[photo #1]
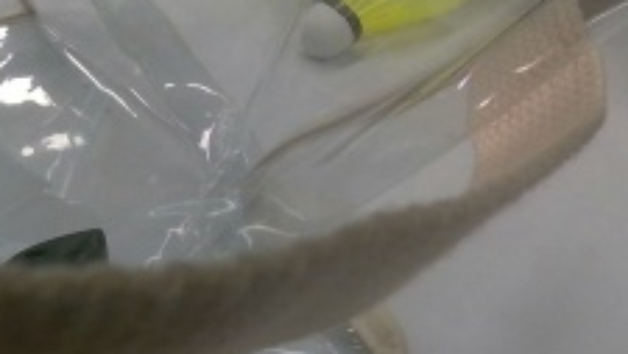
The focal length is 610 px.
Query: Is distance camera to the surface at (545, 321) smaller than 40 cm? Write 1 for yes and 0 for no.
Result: 1
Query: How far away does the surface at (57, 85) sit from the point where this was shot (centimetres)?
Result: 25.8 cm
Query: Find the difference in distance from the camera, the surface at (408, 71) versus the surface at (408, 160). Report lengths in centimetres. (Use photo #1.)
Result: 4.8 cm
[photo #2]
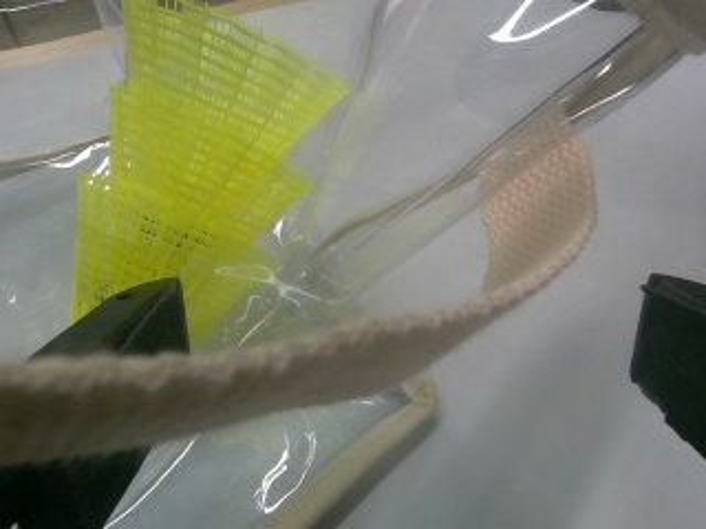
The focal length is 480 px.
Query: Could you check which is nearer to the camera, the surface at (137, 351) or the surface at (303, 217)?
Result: the surface at (137, 351)
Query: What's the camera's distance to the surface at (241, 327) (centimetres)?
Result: 19.1 cm
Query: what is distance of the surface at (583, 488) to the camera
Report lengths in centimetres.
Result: 15.3 cm
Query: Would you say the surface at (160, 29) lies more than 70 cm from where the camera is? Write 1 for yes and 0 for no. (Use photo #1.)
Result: 0
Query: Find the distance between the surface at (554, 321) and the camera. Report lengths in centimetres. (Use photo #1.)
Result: 19.0 cm
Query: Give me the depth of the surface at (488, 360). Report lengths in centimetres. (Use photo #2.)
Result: 18.7 cm
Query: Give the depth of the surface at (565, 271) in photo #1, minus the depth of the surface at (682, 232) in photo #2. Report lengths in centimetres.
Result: -4.2 cm
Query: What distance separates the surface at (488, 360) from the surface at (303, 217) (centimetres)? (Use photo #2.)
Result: 11.1 cm
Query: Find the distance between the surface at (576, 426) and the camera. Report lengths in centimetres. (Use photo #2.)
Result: 16.9 cm
